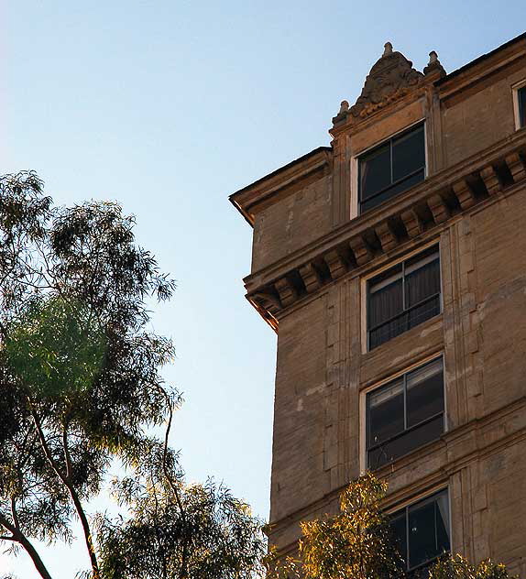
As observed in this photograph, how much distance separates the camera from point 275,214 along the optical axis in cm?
4738

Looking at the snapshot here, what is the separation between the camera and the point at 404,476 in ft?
119

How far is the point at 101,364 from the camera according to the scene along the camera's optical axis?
32781 millimetres

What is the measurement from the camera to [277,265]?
1752 inches

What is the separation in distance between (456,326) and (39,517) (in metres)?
11.5

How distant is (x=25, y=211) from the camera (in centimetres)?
3556

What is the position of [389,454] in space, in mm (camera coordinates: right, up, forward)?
(2823, -3680, 37500)

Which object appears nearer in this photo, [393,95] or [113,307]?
[113,307]

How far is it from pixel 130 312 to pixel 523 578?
953 cm

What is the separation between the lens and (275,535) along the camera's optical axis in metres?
37.6

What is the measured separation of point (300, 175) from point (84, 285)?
13827 millimetres

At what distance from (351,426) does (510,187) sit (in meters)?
7.63

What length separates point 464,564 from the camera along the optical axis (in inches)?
1044

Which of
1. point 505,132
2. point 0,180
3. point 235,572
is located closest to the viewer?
point 235,572

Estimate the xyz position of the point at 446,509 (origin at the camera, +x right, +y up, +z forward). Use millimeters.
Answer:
(3832, -4596, 35156)

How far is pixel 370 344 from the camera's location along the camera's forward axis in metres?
40.8

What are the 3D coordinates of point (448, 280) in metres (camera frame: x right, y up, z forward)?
(4.45, 0.21, 40.47)

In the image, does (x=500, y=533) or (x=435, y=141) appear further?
(x=435, y=141)

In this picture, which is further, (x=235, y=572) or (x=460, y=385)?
(x=460, y=385)

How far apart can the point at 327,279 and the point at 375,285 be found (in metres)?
1.64

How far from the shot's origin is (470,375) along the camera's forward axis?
1487 inches

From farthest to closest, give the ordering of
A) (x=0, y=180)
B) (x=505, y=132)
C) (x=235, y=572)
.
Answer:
(x=505, y=132)
(x=0, y=180)
(x=235, y=572)

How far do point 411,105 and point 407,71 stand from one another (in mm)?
1971
